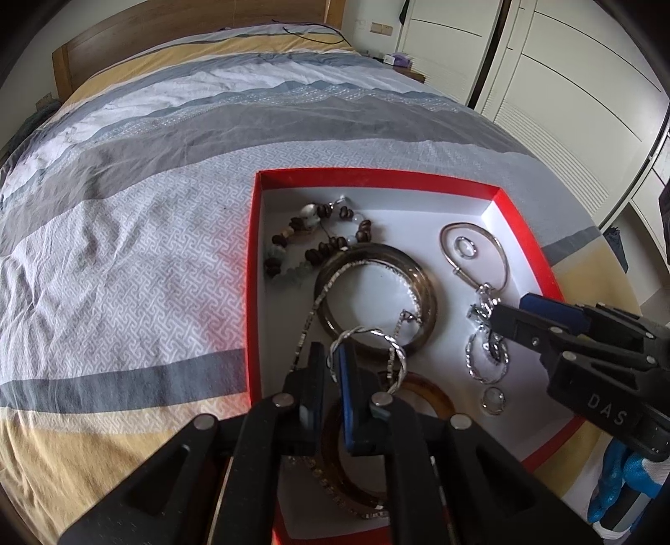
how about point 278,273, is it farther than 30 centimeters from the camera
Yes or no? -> No
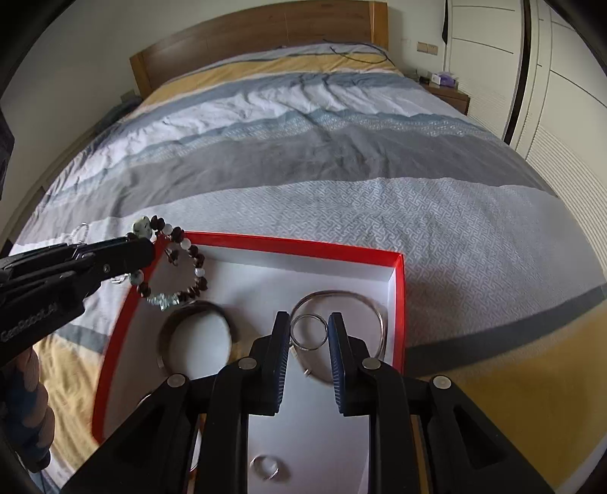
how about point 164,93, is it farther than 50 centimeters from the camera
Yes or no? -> Yes
